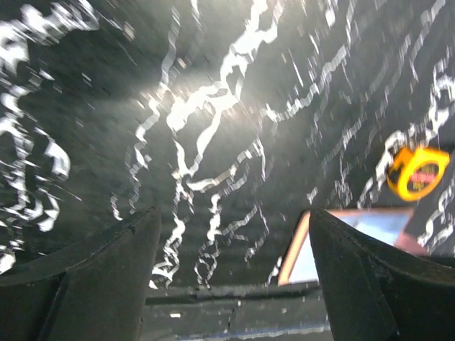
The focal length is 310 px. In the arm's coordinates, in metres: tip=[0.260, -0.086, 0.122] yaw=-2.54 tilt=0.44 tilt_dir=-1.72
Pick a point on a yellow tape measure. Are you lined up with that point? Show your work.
Yellow tape measure: pixel (415, 172)
Spot straight below the gripper: (191, 128)
Error right in the picture ≈ 0.220 m
Error up in the picture ≈ -0.068 m
Picture right, in the arm's axes = (cos(yaw), sin(yaw)) = (cos(-2.54), sin(-2.54)) = (-0.824, -0.566)
Picture up, in the arm's axes = (-sin(yaw), cos(yaw)) = (0.566, -0.824)
Move = error right * picture right + error up * picture up = 0.220 * (-0.824, -0.566) + (-0.068) * (0.566, -0.824) = (-0.220, -0.068) m
Goal = tip + move = (0.260, -0.086) + (-0.220, -0.068) = (0.040, -0.154) m
Length of the move = sqrt((-0.220)^2 + (-0.068)^2) = 0.230 m
Lined up (within 0.02 m)? 0.230 >= 0.02, so no
